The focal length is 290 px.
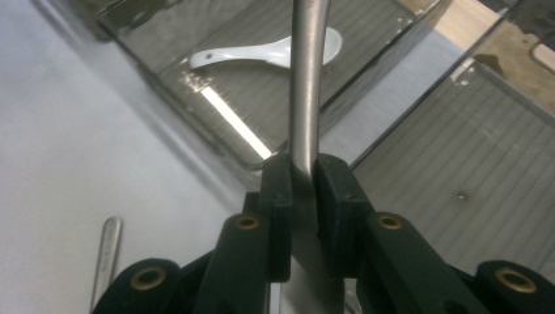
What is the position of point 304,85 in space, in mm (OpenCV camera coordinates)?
(8, -22, 89)

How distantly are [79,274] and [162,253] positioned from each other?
0.196 feet

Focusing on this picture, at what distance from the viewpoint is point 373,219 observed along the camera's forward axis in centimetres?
6.9

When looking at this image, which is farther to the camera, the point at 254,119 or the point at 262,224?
the point at 254,119

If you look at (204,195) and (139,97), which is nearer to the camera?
(204,195)

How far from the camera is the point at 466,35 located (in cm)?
28.5

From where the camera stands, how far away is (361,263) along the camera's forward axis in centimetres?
7.1

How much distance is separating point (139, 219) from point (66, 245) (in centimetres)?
5.4

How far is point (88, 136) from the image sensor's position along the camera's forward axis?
23.8cm

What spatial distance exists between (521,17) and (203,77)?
26.7 cm

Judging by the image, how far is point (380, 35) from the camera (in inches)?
11.05

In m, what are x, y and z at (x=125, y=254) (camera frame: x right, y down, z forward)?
(-0.112, 0.072, 0.208)

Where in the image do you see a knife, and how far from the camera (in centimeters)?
[305, 79], 8.9 centimeters

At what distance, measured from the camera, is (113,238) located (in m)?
0.209

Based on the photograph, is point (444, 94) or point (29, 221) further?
point (444, 94)

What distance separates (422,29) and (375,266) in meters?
0.237

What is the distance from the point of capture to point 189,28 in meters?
0.250

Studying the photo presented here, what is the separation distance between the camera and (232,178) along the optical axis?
230 mm
